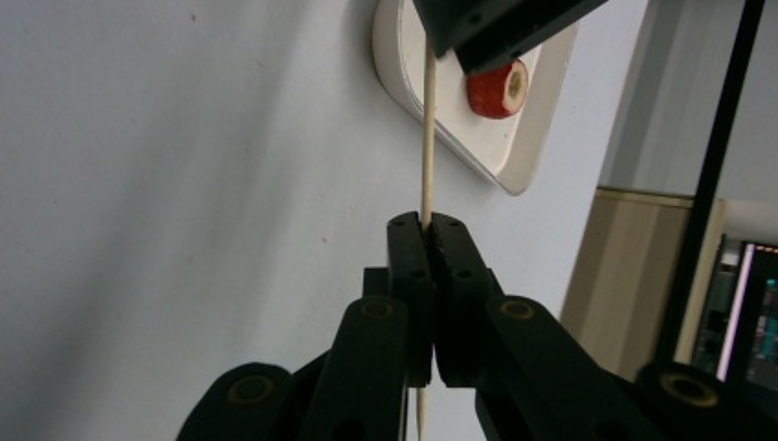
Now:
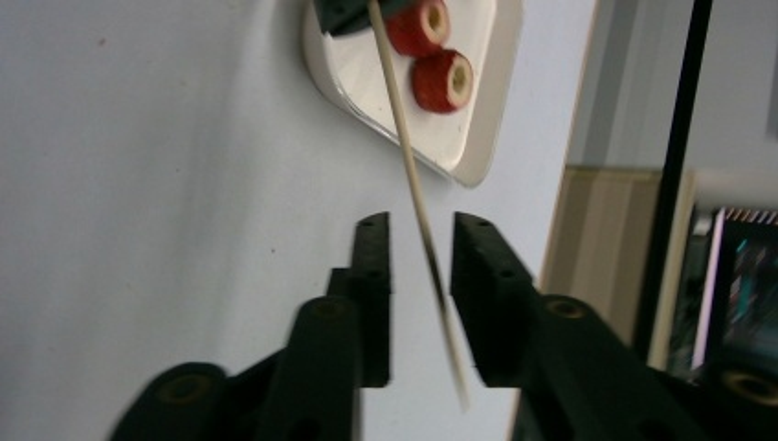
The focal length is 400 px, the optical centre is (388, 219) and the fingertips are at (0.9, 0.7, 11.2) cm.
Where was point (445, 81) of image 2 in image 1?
[502, 85]
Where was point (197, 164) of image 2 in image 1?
[265, 147]
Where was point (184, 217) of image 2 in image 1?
[248, 200]
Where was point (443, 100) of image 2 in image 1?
[497, 104]
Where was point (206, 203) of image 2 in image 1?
[269, 186]
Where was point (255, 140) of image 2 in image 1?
[320, 128]
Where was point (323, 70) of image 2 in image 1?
[393, 63]
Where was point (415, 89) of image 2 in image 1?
[470, 91]
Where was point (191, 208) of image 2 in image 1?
[255, 191]
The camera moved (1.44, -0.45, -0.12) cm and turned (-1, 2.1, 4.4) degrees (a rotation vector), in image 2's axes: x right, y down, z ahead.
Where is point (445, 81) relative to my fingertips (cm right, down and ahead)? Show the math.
Same point in image 1: (502, 85)
Lens distortion: small
With the camera's turn undone = (502, 85) rotated by (1, -2.1, -4.4) degrees = (476, 71)
Disparity in x = 476 - 445 = 31 px
Pixels from centre = 476 - 388 = 88 px
Depth = (focal length · move right - pixels from centre · move ahead) / disparity = (400 · 1.44 - 88 · (-0.12)) / 31 = (576 - (-10.56)) / 31 = 586.56 / 31 = 18.9 cm
Right of the camera = (x - centre x) · depth / focal length = (445 - 388) · 18.9 / 400 = 2.7 cm
Down from the camera = (y - centre y) · depth / focal length = (81 - 219) · 18.9 / 400 = -6.5 cm
Offset = (right, down, depth) - fingertips = (2.7, -6.5, 18.9) - (0.9, 0.7, 11.2) = (1.8, -7.2, 7.7) cm
Between the fingers? no
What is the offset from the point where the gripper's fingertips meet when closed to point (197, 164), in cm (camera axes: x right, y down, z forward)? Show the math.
Same point in image 1: (265, 147)
Lens distortion: small
With the camera's turn undone = (265, 147) rotated by (1, -2.1, -4.4) degrees = (243, 149)
Disparity in x = 243 - 197 = 46 px
Pixels from centre = 243 - 388 = -145 px
Depth = (focal length · move right - pixels from centre · move ahead) / disparity = (400 · 1.44 - (-145) · (-0.12)) / 46 = (576 - 17.4) / 46 = 558.6 / 46 = 12.1 cm
Right of the camera = (x - centre x) · depth / focal length = (197 - 388) · 12.1 / 400 = -5.8 cm
Down from the camera = (y - centre y) · depth / focal length = (164 - 219) · 12.1 / 400 = -1.7 cm
Offset = (right, down, depth) - fingertips = (-5.8, -1.7, 12.1) - (0.9, 0.7, 11.2) = (-6.7, -2.4, 0.9) cm
Between the fingers? no
